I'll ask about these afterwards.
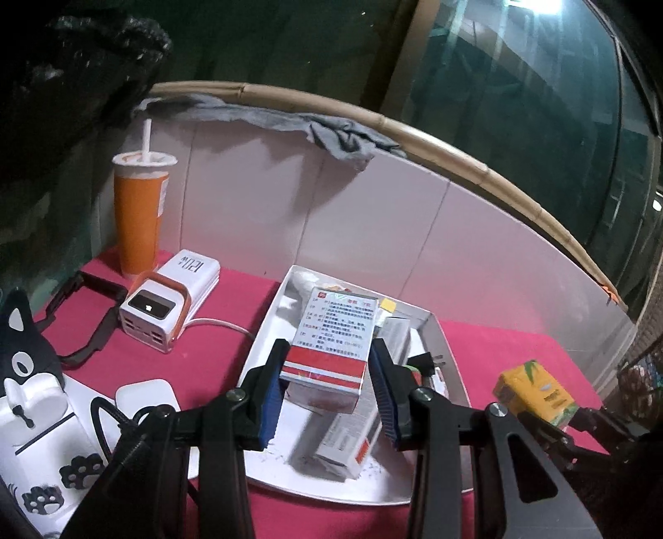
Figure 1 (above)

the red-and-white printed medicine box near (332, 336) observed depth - 4in
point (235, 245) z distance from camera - 15in
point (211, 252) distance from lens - 15in
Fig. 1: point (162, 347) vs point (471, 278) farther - point (471, 278)
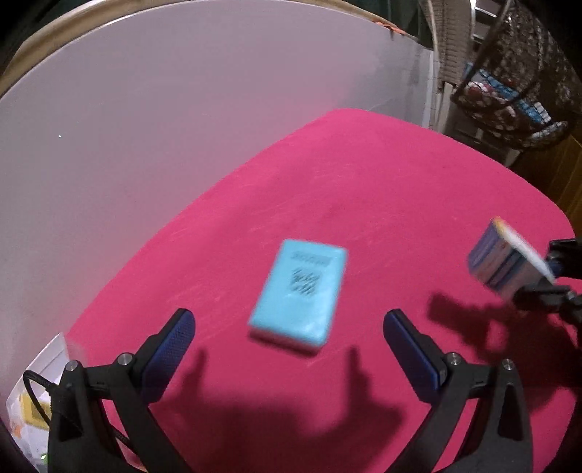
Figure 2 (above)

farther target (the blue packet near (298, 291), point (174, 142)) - point (174, 142)
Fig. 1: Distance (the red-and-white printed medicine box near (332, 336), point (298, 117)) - 13in
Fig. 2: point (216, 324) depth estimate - 6in
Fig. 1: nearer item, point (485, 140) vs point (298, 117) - point (298, 117)
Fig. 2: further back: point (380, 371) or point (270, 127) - point (270, 127)
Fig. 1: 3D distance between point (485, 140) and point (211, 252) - 27in
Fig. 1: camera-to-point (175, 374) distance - 8in
